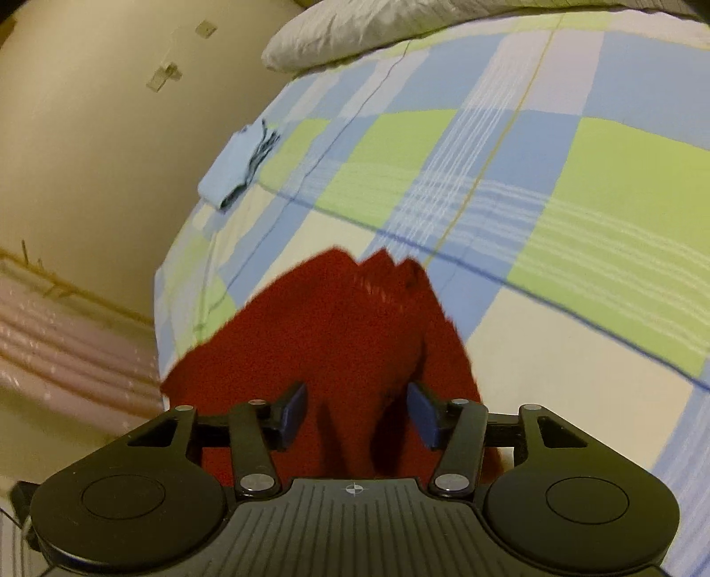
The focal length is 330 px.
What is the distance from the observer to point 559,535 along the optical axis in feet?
0.12

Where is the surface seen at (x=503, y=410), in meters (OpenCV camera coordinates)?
(0.090, 0.062, 0.179)

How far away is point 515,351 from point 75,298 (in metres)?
1.77

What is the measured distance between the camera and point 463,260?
0.24m

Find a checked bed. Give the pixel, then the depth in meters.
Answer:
[577,187], 0.193 meters

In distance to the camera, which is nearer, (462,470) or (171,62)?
(462,470)

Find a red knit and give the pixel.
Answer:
(337,328)

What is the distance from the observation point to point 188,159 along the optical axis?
1.47 m

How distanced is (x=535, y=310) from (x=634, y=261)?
78mm

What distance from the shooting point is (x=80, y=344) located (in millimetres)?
1005

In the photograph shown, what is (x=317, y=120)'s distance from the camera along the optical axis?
54.2 cm

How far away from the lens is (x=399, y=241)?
294 mm

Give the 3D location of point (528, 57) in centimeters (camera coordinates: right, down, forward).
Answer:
(19.8, -28.7, 25.8)

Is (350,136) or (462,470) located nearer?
(462,470)

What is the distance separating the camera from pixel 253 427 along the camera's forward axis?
8.1cm

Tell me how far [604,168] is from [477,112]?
0.518 feet

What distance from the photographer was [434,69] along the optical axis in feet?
1.19

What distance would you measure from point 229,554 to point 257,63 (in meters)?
2.06

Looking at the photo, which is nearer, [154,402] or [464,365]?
[464,365]
